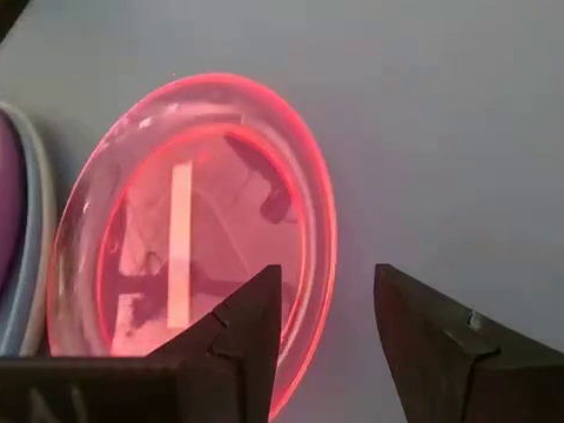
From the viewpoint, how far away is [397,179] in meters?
0.12

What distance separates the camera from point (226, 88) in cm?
16.1

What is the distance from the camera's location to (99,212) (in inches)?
7.40

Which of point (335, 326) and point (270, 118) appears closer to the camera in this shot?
point (335, 326)

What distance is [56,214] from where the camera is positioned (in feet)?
0.67

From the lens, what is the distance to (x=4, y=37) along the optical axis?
1.037 ft

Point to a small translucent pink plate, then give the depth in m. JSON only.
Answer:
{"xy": [194, 223], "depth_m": 0.159}

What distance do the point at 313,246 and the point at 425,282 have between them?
1.52 inches

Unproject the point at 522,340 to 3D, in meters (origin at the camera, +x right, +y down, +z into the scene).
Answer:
(0.040, 0.022, 0.062)

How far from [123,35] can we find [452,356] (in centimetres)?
23.8

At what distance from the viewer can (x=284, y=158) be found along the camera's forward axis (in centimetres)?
14.3

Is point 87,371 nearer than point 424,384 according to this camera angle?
Yes

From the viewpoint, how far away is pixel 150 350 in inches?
6.05

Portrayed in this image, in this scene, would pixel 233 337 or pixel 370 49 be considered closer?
pixel 233 337

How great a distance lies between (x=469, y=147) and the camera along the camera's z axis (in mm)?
110

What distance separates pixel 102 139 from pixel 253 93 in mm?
103

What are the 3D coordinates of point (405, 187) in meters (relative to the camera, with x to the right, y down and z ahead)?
(0.039, -0.008, 0.117)

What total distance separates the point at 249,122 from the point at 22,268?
0.13 metres
